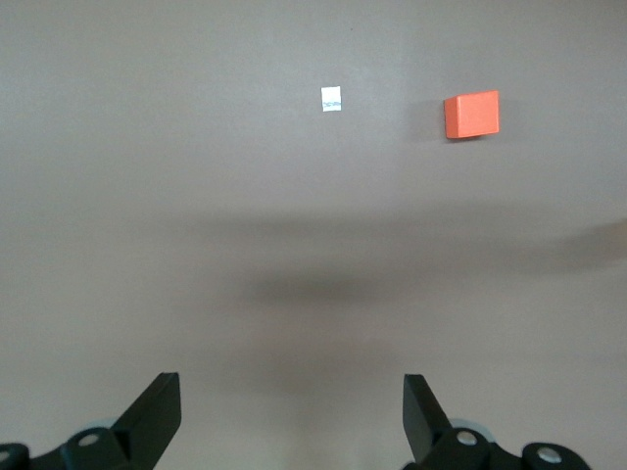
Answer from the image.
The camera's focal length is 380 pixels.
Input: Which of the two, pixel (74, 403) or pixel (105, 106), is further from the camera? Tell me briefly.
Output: Between pixel (105, 106) and pixel (74, 403), the one that lies farther from the camera is pixel (74, 403).
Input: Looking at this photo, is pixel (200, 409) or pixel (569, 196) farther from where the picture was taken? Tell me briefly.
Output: Depth comparison of pixel (200, 409) and pixel (569, 196): the farther is pixel (200, 409).
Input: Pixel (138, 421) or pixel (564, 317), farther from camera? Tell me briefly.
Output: When pixel (138, 421) and pixel (564, 317) are compared by camera distance, the farther is pixel (564, 317).
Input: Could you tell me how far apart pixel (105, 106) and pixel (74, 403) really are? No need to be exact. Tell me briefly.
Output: The distance separating pixel (105, 106) and pixel (74, 403) is roughly 47 cm.
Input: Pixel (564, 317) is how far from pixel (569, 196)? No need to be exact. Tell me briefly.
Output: The actual distance between pixel (569, 196) and pixel (564, 317) is close to 18 cm.
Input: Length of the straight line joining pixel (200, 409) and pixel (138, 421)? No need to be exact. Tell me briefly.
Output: The Euclidean distance from pixel (200, 409) to pixel (138, 421) measures 55 cm.
